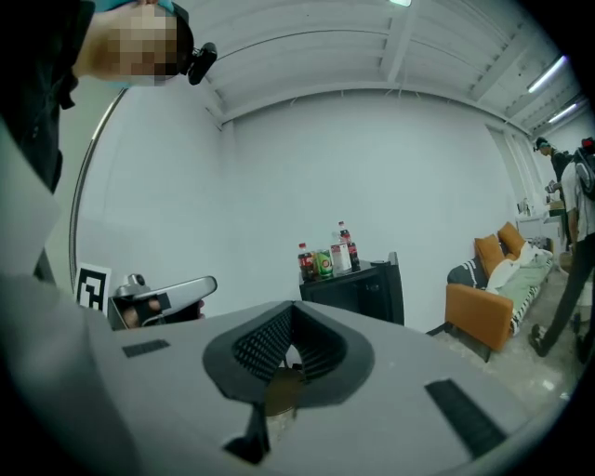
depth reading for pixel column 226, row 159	1212 mm
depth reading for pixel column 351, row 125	1120 mm
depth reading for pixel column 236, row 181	1216 mm
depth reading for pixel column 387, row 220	1027 mm
